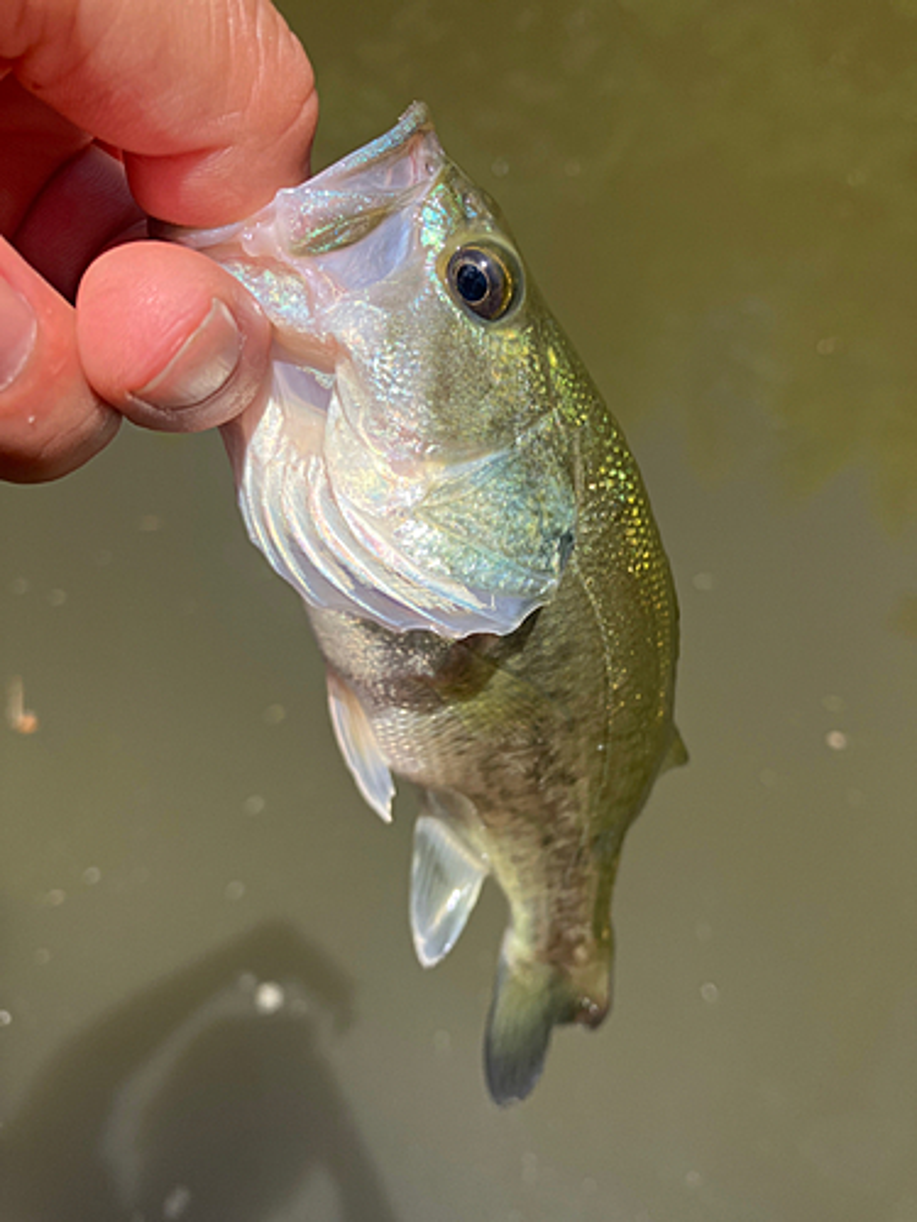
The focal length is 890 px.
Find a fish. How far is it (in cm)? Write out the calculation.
Position in the image: (463, 565)
Opposite edges: (353, 155), (588, 1027)
Apparent size = √((588 - 353)² + (1027 - 155)²) = 903 px
True size ≈ 9.5 cm
Depth = focal length · true size / apparent size = 890 · 9.5 / 903 = 9.4 cm
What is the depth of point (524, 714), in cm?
11.1
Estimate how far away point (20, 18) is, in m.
0.07
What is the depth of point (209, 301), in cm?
7.5
